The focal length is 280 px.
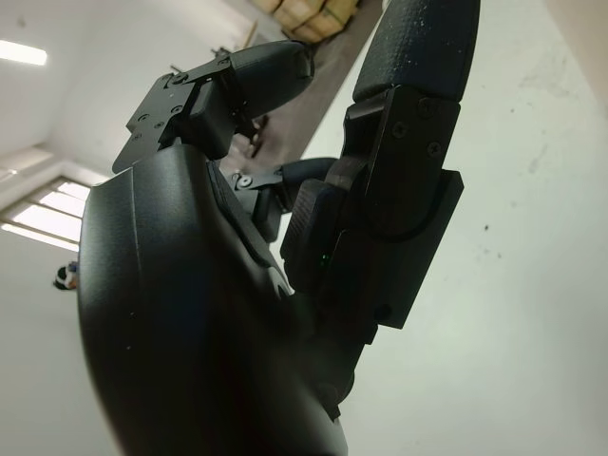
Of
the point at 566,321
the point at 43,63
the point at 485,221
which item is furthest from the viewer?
the point at 43,63

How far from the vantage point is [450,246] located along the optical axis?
0.24 meters

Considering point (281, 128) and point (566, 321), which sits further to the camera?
point (281, 128)

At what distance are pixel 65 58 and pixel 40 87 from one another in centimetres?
42.1

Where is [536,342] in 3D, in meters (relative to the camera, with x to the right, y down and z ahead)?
(0.142, 0.073, 0.165)

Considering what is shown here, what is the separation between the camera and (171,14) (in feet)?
9.87

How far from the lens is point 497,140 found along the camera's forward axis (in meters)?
0.23

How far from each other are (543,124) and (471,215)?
81mm

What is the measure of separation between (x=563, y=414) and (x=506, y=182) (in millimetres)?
151

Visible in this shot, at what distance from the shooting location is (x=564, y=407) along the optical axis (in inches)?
5.65

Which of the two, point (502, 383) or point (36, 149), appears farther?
point (36, 149)

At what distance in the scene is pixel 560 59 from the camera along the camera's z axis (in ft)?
0.68

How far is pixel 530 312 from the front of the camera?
17.3cm

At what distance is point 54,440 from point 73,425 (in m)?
0.12

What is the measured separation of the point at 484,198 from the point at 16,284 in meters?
2.93

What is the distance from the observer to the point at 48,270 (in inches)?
93.75

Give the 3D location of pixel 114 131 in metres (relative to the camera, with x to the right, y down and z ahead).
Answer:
(-2.375, -1.159, 3.663)

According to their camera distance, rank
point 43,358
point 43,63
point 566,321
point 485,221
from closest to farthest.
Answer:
point 566,321 < point 485,221 < point 43,358 < point 43,63

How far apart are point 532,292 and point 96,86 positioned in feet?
14.32

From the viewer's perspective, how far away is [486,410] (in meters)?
0.17

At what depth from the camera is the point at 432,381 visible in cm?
21.0

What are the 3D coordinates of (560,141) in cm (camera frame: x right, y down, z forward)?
(18.1, -5.5, 19.1)

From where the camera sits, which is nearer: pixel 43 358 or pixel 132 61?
pixel 43 358
